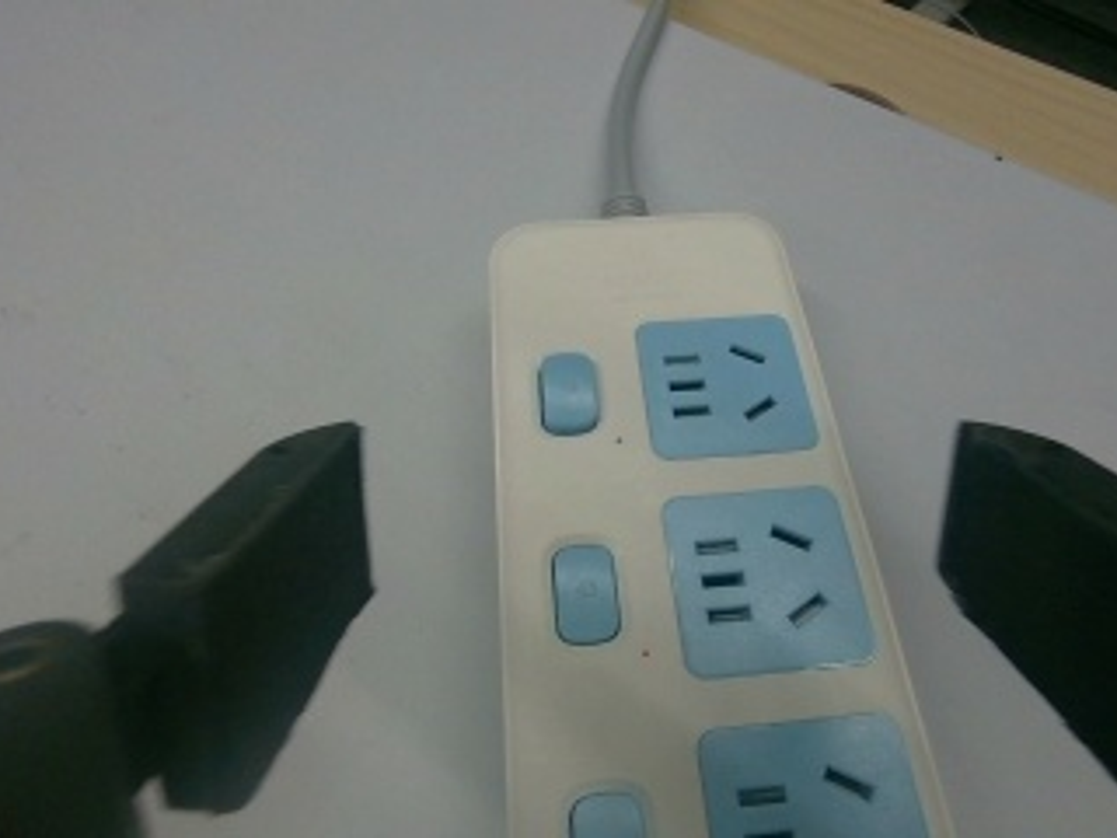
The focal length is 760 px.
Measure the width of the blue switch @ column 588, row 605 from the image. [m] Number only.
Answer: 0.011
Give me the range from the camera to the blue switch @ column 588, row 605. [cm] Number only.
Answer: 13.5
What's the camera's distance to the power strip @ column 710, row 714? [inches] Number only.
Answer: 4.9
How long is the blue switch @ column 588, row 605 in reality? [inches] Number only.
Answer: 0.7
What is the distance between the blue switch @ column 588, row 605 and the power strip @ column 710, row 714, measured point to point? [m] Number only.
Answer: 0.027
